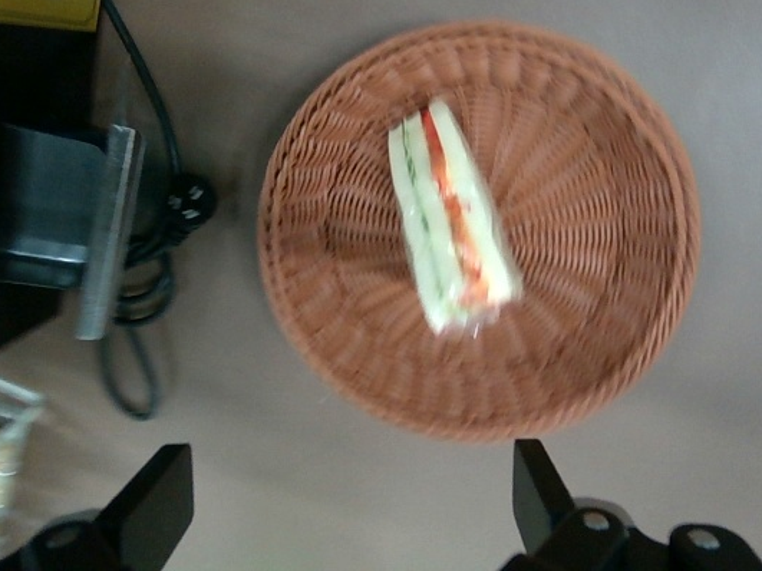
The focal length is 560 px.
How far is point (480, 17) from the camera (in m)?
0.38
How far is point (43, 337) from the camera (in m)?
0.46
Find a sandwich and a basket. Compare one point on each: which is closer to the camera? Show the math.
Sandwich: at (452, 220), depth ~ 32.8 cm
Basket: at (601, 312), depth ~ 41.4 cm
Depths: 32.8 < 41.4
Answer: sandwich
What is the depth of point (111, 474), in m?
0.50
